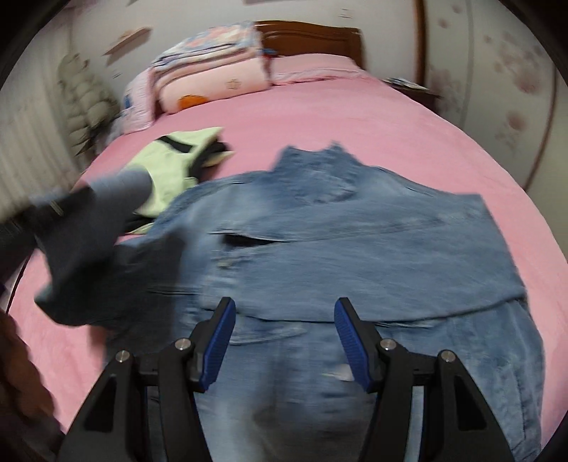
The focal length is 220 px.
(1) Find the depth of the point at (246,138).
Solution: roughly 53.8 cm
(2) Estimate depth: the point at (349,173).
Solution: roughly 33.9 cm
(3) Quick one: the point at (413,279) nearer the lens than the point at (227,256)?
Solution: yes
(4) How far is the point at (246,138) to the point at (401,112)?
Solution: roughly 56.4 cm
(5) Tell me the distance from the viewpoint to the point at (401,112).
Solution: roughly 60.0 cm
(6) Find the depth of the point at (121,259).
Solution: roughly 25.1 cm
